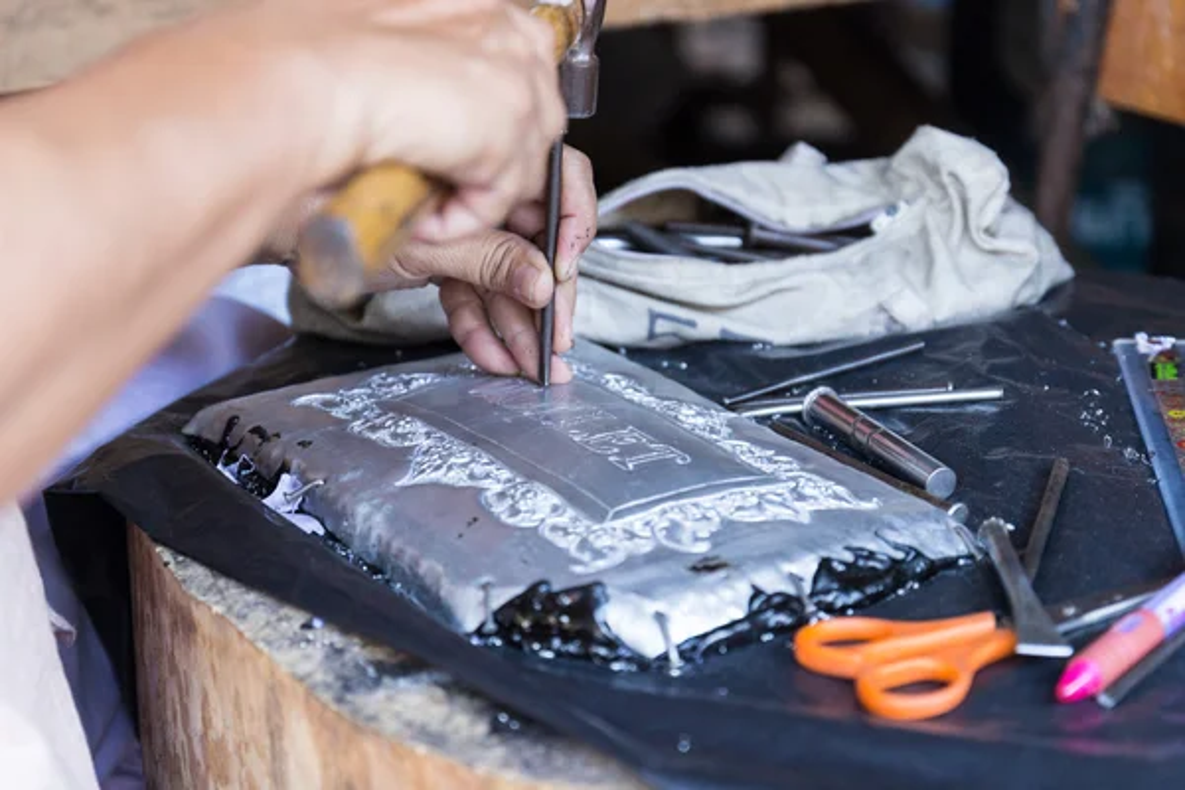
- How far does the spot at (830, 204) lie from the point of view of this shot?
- 1212 mm
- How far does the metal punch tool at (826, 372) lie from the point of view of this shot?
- 1084 mm
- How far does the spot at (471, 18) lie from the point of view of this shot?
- 804 mm
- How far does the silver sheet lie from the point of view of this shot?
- 885 mm
